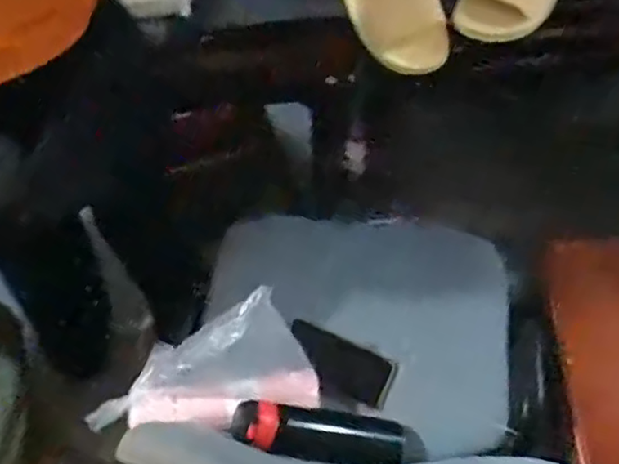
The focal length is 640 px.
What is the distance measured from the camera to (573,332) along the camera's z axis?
38.74 inches

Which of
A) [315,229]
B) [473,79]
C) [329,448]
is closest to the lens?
[329,448]

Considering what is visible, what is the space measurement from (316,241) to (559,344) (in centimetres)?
42.6

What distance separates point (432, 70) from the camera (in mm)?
901

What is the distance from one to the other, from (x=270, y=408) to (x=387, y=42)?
21.05 inches

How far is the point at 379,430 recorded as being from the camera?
0.848 meters

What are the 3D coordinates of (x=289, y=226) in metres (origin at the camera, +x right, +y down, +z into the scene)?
(-0.034, -0.009, 1.103)

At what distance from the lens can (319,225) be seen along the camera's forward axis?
108.0 centimetres

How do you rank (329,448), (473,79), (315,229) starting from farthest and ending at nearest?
1. (315,229)
2. (473,79)
3. (329,448)

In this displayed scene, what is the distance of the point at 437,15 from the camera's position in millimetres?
871

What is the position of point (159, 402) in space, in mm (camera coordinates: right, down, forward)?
(-198, 225, 846)

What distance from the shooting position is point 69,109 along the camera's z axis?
2.974 feet

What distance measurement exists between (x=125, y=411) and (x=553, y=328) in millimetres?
641

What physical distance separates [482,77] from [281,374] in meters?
0.501

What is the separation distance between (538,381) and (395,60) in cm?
54.1

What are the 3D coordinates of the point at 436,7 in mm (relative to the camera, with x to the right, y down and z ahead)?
(170, -301, 857)

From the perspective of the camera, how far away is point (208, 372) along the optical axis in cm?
84.7

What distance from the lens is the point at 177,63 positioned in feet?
3.023

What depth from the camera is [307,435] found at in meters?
0.812

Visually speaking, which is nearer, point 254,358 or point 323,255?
point 254,358

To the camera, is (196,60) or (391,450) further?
(196,60)

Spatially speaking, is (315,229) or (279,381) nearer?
(279,381)

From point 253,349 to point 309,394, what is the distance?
9.8 cm
